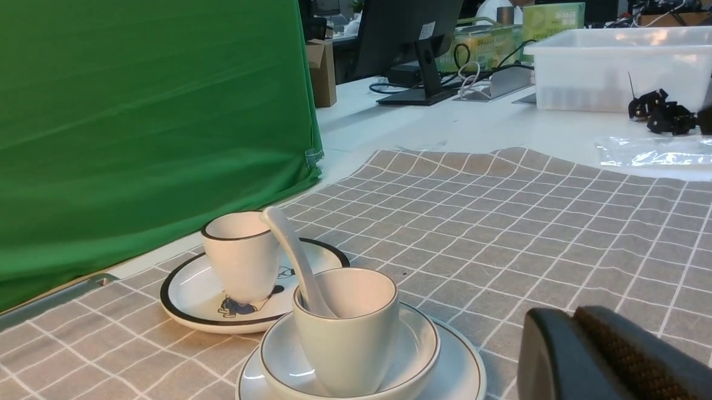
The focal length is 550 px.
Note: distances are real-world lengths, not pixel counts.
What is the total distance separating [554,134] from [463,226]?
0.505 metres

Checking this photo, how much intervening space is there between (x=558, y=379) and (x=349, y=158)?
954 millimetres

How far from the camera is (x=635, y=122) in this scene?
1133 mm

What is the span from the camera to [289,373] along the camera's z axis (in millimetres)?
396

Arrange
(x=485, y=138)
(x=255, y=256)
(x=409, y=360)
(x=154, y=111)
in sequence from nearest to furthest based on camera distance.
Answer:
(x=409, y=360) → (x=255, y=256) → (x=154, y=111) → (x=485, y=138)

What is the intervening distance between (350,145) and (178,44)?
20.22 inches

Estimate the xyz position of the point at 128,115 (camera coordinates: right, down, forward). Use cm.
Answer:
(-26.8, -10.0, 65.0)

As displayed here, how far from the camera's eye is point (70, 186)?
0.612 metres

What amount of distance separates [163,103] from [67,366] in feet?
1.113

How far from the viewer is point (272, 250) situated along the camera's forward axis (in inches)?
20.37

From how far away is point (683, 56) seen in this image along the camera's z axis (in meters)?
1.102

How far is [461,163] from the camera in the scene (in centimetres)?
91.9

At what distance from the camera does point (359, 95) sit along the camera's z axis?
174.5 cm

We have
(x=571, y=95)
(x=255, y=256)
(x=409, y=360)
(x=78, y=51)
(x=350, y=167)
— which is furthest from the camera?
(x=571, y=95)

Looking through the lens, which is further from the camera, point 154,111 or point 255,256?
point 154,111

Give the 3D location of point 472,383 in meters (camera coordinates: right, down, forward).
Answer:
(0.082, 0.130, 0.389)

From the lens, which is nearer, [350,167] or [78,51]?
[78,51]

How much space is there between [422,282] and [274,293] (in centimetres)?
15.2

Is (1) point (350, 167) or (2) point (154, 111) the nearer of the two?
(2) point (154, 111)

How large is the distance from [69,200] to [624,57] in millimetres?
1095

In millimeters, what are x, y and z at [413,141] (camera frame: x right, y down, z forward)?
(118, -120, 1133)

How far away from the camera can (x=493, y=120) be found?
126.2cm

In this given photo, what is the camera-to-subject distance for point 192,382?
1.432 feet
